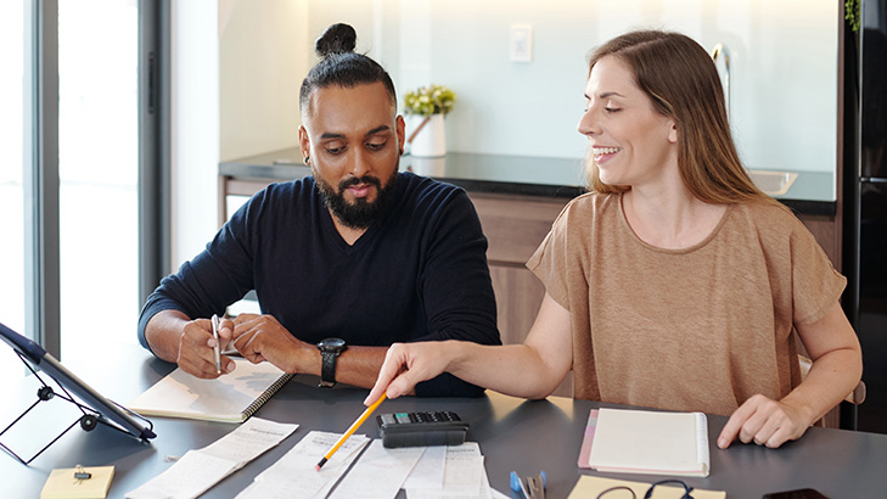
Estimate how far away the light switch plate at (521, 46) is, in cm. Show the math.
Edge pixels: (520, 24), (520, 63)
True span ≈ 14.6 cm
Span in pixels = 63 − 24 = 39 px
Focal length ≈ 1000 px
Distance = focal length × true span / span in pixels = 1000 × 14.6 / 39 = 374.4 cm
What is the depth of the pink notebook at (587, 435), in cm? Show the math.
Edge pixels: (591, 409), (584, 469)
True span ≈ 8.6 cm
Span in pixels = √((591 − 584)² + (469 − 409)²) = 60 px
Distance = focal length × true span / span in pixels = 1000 × 8.6 / 60 = 143.3 cm
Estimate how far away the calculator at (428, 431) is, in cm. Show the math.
Edge pixels: (378, 431), (468, 426)
True span ≈ 12.9 cm
Span in pixels = √((468 − 378)² + (431 − 426)²) = 90 px
Distance = focal length × true span / span in pixels = 1000 × 12.9 / 90 = 143.3 cm
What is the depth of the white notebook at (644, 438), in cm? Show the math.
Edge pixels: (582, 442), (709, 449)
True span ≈ 18.0 cm
Span in pixels = √((709 − 582)² + (449 − 442)²) = 127 px
Distance = focal length × true span / span in pixels = 1000 × 18.0 / 127 = 141.7 cm
